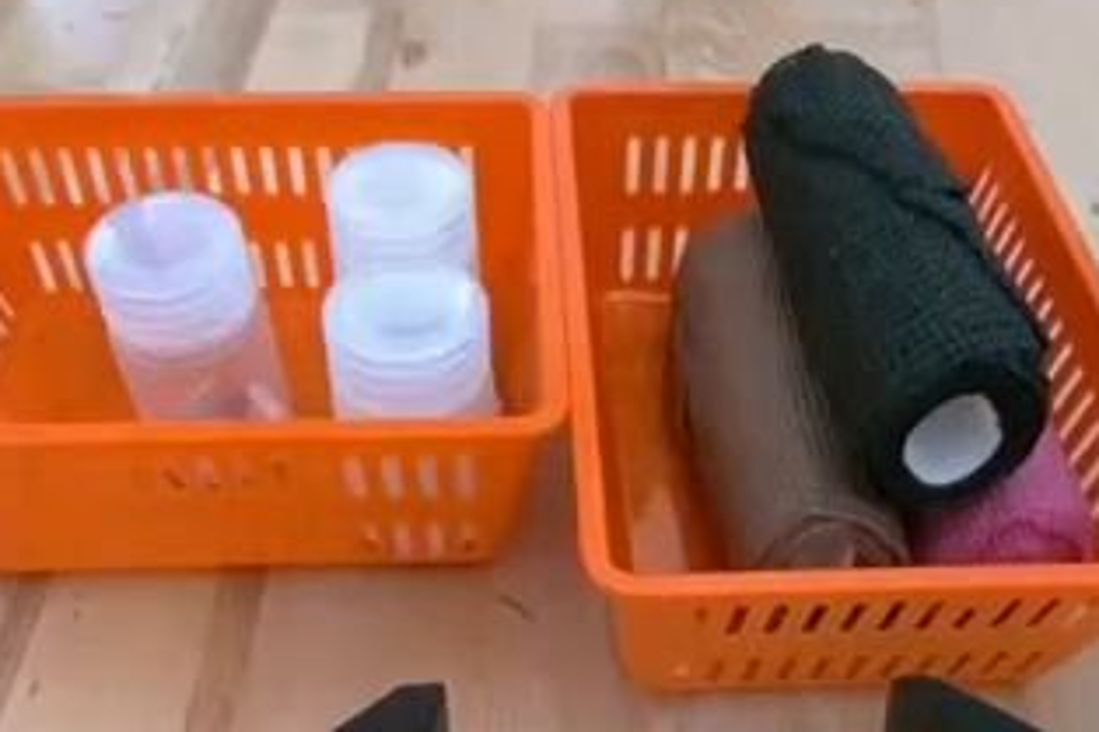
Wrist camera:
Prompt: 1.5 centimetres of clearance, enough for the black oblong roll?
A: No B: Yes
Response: A

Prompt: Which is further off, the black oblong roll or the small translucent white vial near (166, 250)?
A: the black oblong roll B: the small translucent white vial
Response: B

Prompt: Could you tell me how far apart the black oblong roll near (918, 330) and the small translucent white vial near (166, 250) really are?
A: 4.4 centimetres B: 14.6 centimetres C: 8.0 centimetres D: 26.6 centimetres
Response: B

